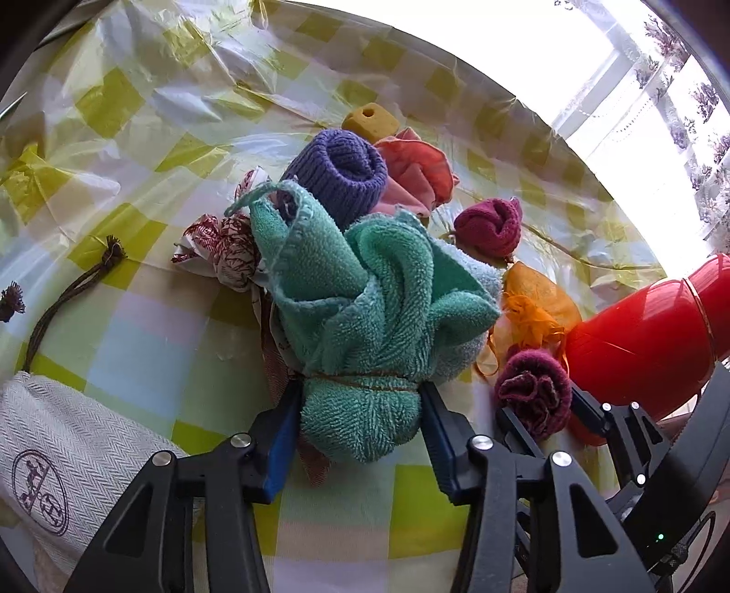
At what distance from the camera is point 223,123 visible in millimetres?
210

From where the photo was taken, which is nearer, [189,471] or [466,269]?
[189,471]

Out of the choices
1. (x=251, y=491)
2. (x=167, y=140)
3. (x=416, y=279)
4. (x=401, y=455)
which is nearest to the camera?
(x=251, y=491)

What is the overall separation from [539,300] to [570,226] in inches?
12.95

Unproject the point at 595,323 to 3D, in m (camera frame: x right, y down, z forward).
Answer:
(0.227, 0.008, 0.201)

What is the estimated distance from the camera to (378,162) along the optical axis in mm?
149

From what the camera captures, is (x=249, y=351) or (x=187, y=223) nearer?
(x=249, y=351)

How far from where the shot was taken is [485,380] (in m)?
0.18

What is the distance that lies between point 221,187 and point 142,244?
7.7 cm

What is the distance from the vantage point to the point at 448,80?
12.63 inches

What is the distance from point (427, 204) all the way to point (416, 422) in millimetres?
178

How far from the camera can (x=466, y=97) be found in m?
0.34

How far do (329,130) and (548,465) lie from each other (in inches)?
7.36

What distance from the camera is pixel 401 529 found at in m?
0.12

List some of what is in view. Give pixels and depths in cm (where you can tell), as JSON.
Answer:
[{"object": "tabletop", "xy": [151, 319], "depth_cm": 12.0}, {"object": "floral lace curtain", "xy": [675, 91]}]

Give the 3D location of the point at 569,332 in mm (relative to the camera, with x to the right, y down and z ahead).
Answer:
(210, 17, 225)

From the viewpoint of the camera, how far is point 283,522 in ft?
0.33

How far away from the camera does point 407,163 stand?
0.22 metres
